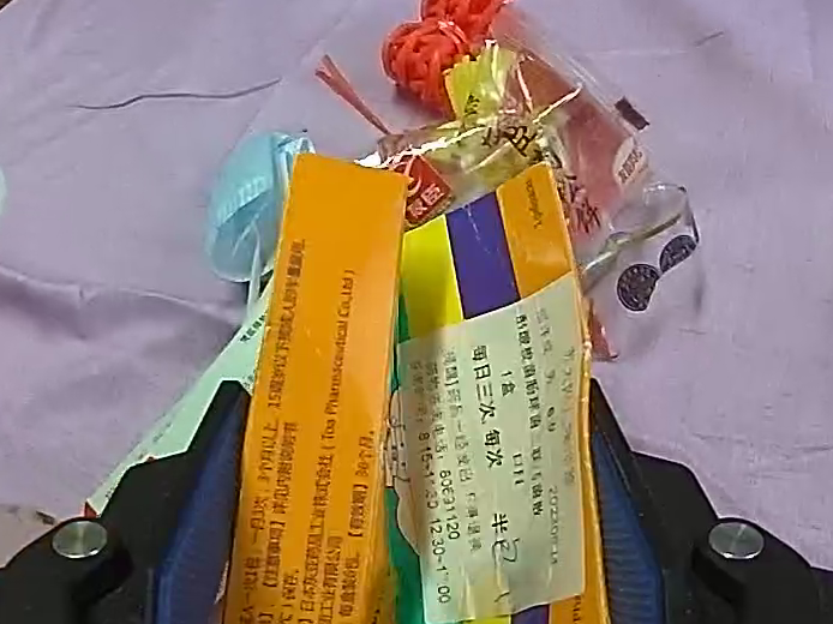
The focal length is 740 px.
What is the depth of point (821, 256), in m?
0.192
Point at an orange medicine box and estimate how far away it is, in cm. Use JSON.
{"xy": [304, 568], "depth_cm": 9.4}
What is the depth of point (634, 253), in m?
0.188
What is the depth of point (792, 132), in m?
0.228
